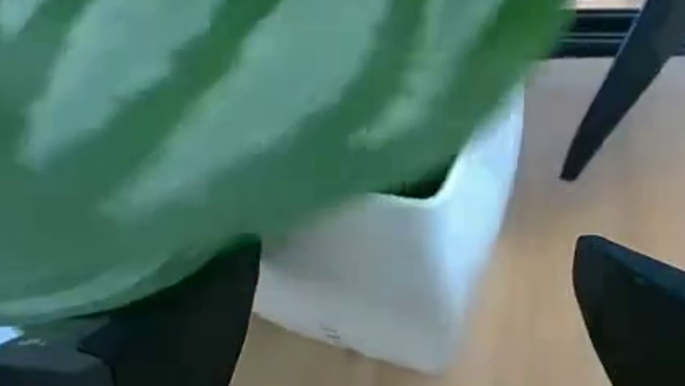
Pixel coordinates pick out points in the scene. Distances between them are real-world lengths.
**Question:** So how far is the point at (667, 28) from the point at (652, 15)?
**Answer:** The actual distance between the point at (667, 28) and the point at (652, 15) is close to 0.5 cm.

**Question:** Tell me how far it is between the point at (679, 306) and the point at (662, 301).
**Answer:** distance from the point at (679, 306) to the point at (662, 301) is roughly 0.3 cm

**Question:** Give me the range from the camera to the point at (652, 15).
**Answer:** The point at (652, 15) is at a depth of 13.2 cm.

**Question:** camera to the point at (257, 270) distance pls
**Answer:** The camera sees the point at (257, 270) at a depth of 10.5 cm.

**Question:** Of the point at (679, 306) and the point at (667, 28), which one is farther from the camera?
**Answer:** In this photo, of the point at (667, 28) and the point at (679, 306), the more distant one is the point at (667, 28).

